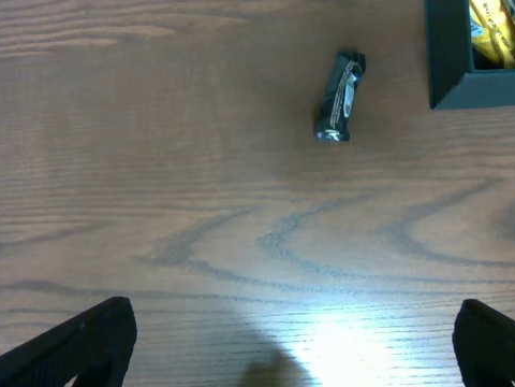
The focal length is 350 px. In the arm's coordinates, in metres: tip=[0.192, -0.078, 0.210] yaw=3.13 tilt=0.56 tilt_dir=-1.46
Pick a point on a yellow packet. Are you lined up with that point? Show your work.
Yellow packet: pixel (497, 39)
Where the gripper would land: (309, 255)
Gap right in the picture ≈ 0.147 m
Gap up in the picture ≈ 0.171 m
Picture right, in the arm's axes = (cos(yaw), sin(yaw)) = (cos(3.13), sin(3.13)) = (-1.000, 0.012)
Picture up, in the arm's axes = (-sin(yaw), cos(yaw)) = (-0.012, -1.000)
Move = gap right × picture right + gap up × picture up = 0.147 × (-1.000, 0.012) + 0.171 × (-0.012, -1.000) = (-0.149, -0.169) m
New position = tip + move = (0.192, -0.078) + (-0.149, -0.169) = (0.043, -0.247) m
Length of the move = √((-0.149)² + (-0.169)²) = 0.225 m
Lined up (within 0.02 m)? 0.225 ≥ 0.02, so no
